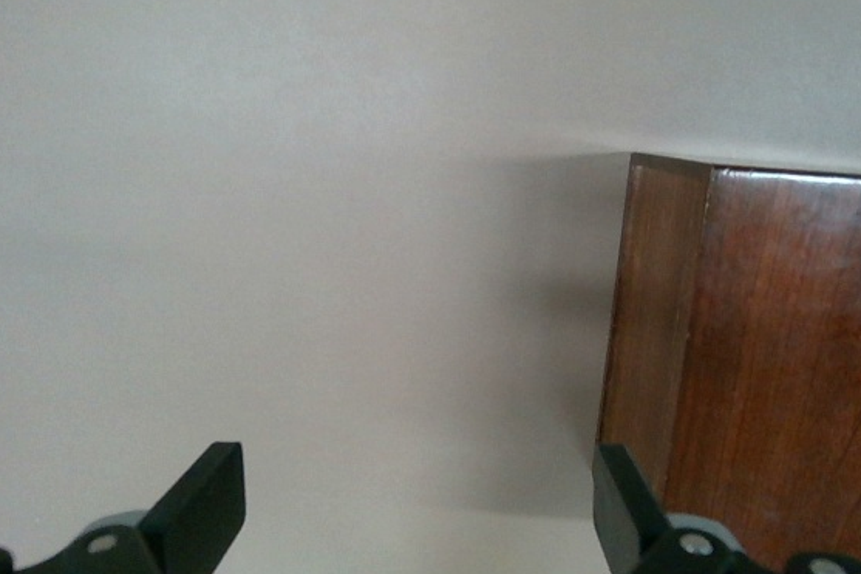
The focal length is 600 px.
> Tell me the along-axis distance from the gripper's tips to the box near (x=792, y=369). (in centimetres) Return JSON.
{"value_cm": 23.5}
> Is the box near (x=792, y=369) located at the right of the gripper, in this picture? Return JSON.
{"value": true}
